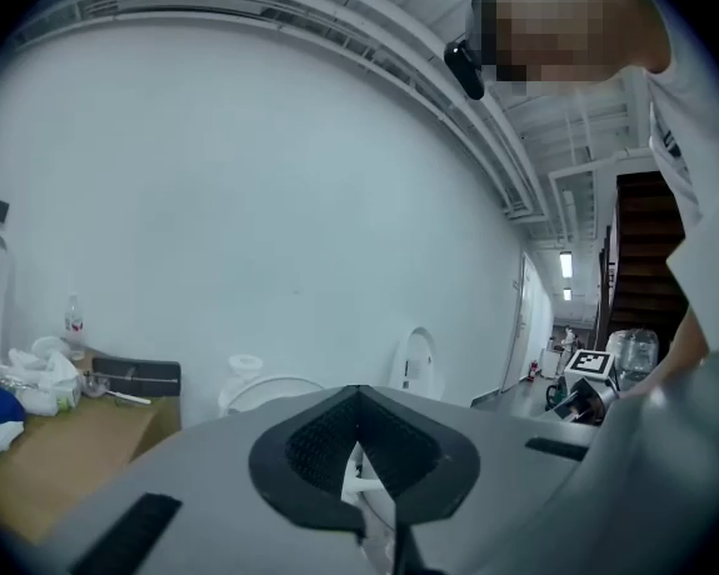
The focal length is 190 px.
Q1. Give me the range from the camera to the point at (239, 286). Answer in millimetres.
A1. 625 millimetres

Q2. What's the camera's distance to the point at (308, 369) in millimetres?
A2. 756 millimetres

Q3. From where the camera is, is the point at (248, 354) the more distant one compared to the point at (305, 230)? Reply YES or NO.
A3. NO

